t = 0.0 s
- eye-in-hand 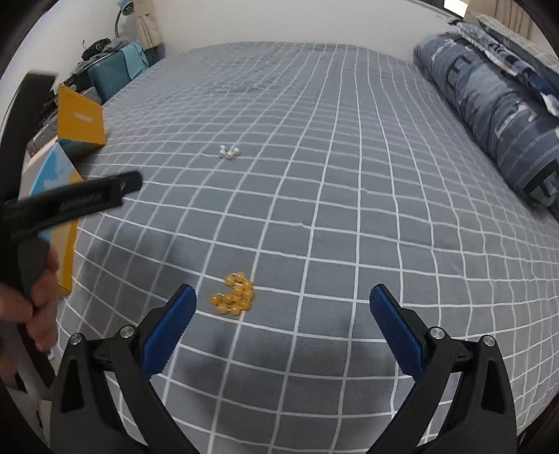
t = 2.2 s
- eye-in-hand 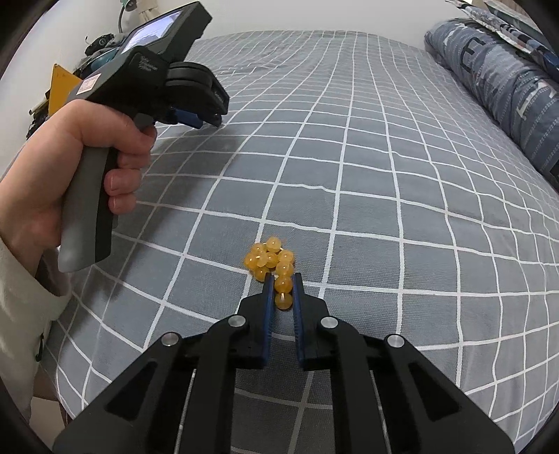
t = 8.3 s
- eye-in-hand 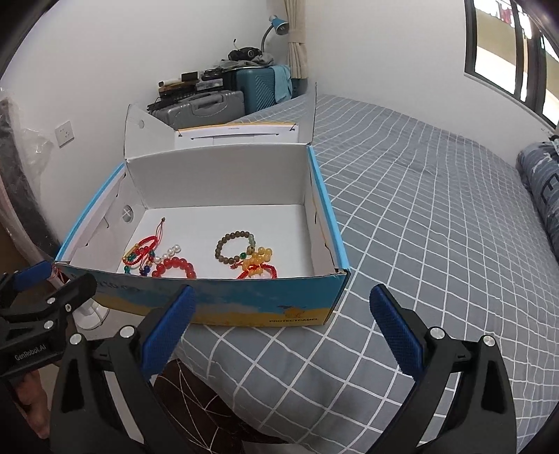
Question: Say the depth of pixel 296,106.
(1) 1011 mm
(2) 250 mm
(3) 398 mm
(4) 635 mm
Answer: (1)

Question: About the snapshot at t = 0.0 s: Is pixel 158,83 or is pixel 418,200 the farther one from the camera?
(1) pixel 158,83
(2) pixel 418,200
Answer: (1)

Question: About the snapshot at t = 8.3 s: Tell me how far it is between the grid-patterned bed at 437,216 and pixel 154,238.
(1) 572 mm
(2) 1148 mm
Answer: (1)

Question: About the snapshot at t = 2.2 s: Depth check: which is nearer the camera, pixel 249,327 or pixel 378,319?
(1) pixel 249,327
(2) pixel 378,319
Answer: (1)

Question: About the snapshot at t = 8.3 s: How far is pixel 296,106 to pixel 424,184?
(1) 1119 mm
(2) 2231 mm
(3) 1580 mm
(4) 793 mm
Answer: (4)

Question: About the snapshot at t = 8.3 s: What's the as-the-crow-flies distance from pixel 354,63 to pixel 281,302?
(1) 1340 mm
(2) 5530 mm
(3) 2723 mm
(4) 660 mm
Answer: (1)

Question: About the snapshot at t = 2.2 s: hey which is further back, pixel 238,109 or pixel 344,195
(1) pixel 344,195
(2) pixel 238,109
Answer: (2)

